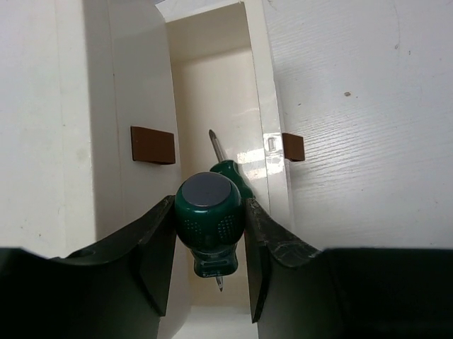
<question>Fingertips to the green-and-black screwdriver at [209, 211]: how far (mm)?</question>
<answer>Roughly 30 mm</answer>
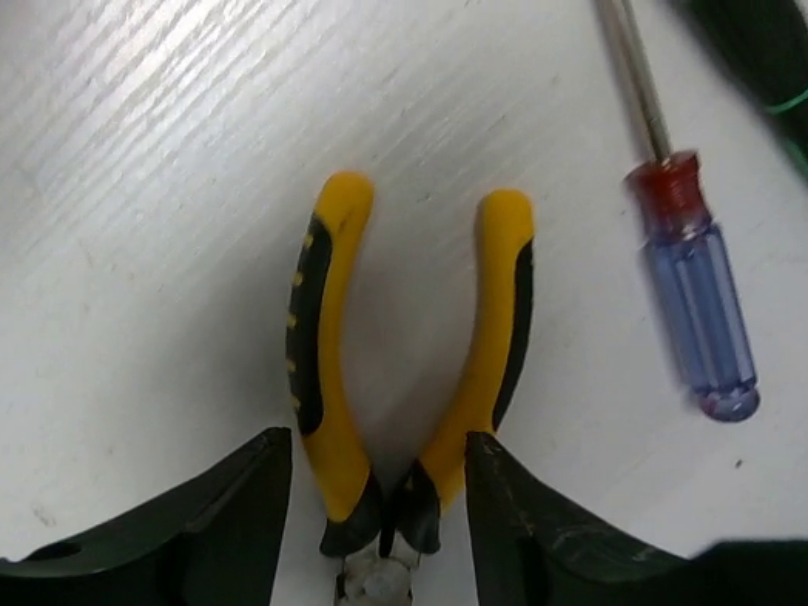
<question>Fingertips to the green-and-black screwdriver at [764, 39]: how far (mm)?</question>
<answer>Roughly 124 mm</answer>
